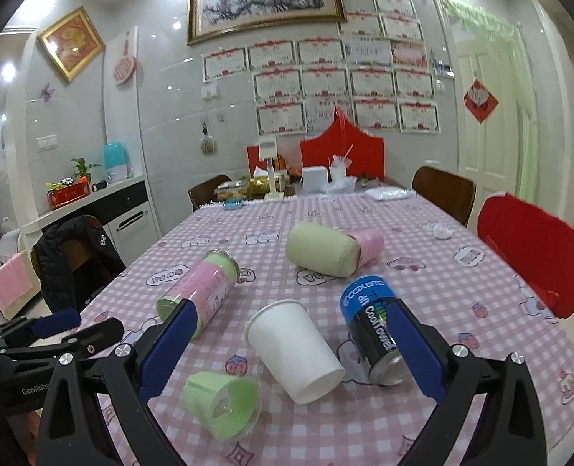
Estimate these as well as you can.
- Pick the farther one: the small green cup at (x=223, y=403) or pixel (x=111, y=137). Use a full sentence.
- Seen from the camera, of the small green cup at (x=223, y=403) and pixel (x=111, y=137) the further one is pixel (x=111, y=137).
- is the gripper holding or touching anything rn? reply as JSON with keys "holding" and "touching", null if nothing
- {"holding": null, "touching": null}
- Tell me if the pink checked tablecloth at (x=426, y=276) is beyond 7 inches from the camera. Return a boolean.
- True
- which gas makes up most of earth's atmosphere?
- nitrogen
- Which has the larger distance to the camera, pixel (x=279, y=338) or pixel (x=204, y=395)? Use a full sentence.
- Between pixel (x=279, y=338) and pixel (x=204, y=395), the one lying at greater depth is pixel (x=279, y=338).
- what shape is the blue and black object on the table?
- It's roughly a cylinder with rounded edges.
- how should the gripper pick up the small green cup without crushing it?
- gently, with light grip force
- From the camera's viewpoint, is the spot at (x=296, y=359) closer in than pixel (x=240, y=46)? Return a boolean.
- True
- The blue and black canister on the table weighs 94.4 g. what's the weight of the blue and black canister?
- 94.4 g
